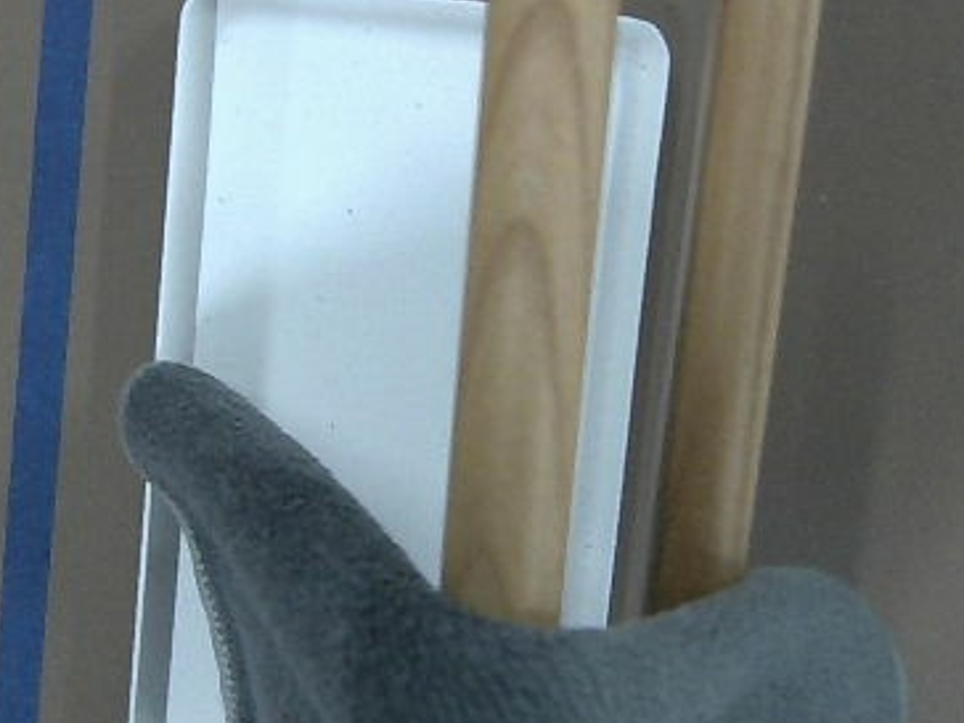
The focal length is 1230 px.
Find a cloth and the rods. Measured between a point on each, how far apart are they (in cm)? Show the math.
Cloth: at (544, 711), depth ≈ 12.5 cm
Rods: at (538, 260), depth ≈ 15.7 cm
Gap in the image plane ≈ 4.5 cm
Depth gap = 15.7 − 12.5 = 3.2 cm
Straight-line distance = √(gap in the image plane² + depth gap²) = √(4.5² + 3.2²) = 5.5 cm
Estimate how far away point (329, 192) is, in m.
0.267
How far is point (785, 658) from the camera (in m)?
0.153
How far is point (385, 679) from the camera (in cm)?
13.1
